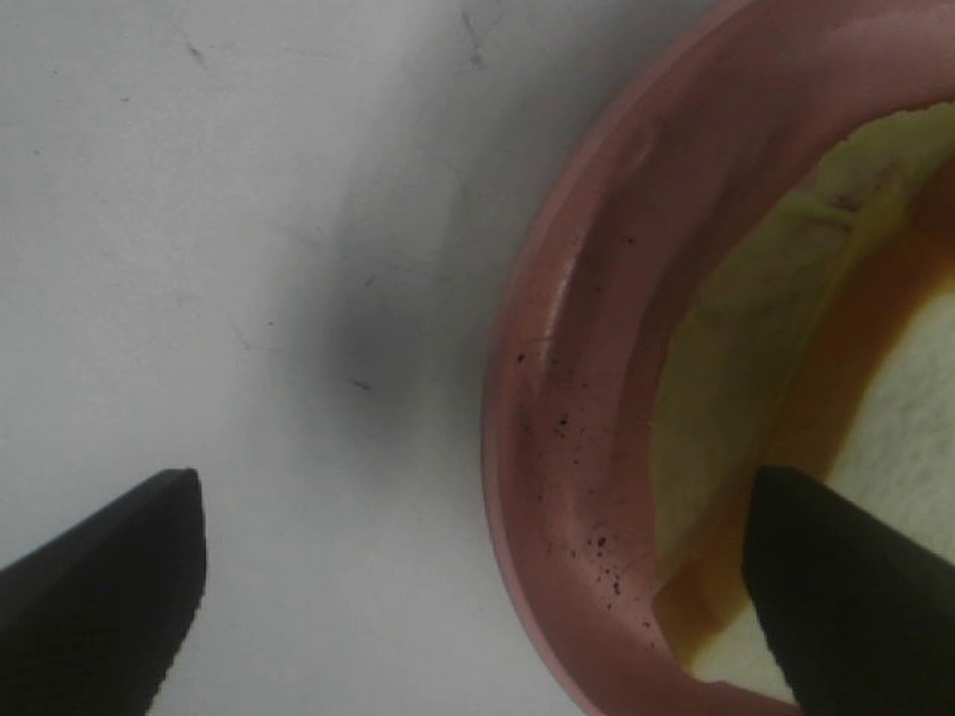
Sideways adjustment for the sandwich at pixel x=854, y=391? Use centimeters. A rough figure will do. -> To be in line with the sandwich at pixel x=854, y=391, the fingertips should slide 7 cm to the right.
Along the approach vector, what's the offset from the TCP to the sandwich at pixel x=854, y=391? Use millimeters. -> The approach-axis offset between the TCP and the sandwich at pixel x=854, y=391 is 25 mm.
